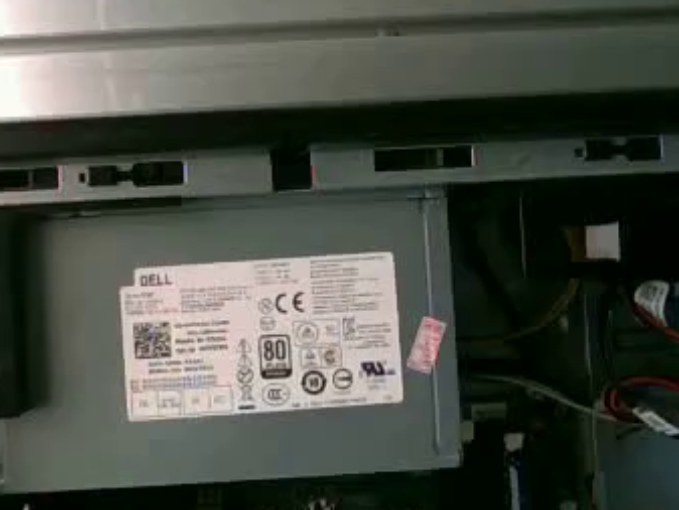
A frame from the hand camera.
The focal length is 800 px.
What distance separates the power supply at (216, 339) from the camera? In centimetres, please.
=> 22.1 cm, roughly.
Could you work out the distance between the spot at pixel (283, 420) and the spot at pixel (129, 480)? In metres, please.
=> Roughly 0.046 m in a straight line.
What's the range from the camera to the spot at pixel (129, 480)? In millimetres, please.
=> Its depth is about 217 mm.
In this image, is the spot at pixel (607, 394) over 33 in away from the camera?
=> no
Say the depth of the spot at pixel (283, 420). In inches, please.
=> Approximately 8.8 in.
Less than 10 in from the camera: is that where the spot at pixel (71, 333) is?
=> yes
